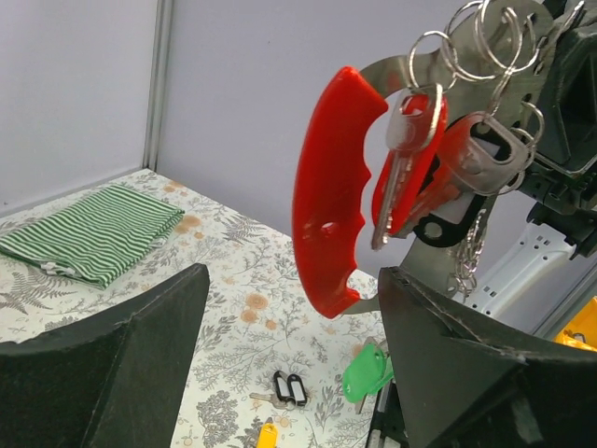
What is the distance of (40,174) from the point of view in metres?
0.70

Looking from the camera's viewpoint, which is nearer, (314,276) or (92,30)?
(314,276)

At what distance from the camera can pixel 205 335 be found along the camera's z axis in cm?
54.9

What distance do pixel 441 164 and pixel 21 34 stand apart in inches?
28.43

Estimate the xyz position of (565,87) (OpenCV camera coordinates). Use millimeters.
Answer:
(103, -55, 140)

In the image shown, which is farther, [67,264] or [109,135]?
[109,135]

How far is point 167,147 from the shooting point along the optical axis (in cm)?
95.4

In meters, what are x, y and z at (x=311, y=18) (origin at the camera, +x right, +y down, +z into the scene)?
(0.020, -0.416, 0.710)

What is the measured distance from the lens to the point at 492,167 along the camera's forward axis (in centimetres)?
11.6

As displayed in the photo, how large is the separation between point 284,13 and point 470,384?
0.80m

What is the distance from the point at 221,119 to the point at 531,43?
0.82 meters

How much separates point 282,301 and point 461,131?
0.58 meters

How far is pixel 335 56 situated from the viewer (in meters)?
0.72

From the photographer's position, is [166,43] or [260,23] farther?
[166,43]

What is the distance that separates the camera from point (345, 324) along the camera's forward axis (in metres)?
0.66

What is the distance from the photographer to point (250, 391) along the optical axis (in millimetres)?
492

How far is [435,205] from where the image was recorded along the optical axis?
0.13m
